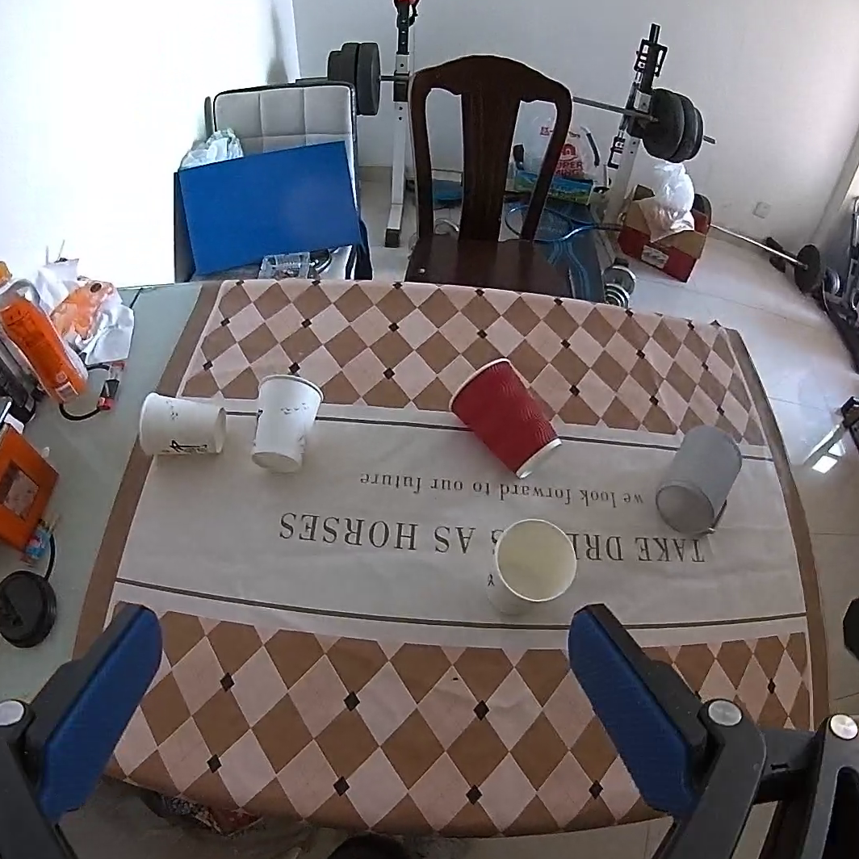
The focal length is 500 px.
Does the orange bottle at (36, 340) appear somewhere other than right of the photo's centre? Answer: yes
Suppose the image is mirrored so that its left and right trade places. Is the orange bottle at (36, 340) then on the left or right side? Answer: right
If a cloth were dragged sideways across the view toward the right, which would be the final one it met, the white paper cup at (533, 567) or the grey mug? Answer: the grey mug
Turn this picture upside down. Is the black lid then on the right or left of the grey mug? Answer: right
